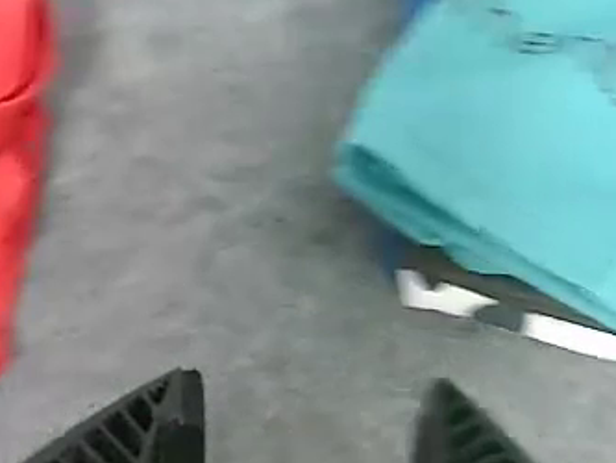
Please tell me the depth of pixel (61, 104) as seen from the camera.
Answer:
27.8 cm
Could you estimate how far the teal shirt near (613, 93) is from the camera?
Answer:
25.7 cm
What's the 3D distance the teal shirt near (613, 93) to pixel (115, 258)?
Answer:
16.3 cm
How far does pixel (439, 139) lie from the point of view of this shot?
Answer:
24.2 cm
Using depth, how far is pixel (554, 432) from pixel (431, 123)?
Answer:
12.5 cm
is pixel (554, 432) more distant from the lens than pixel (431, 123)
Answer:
yes
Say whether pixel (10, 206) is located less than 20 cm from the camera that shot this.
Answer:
no
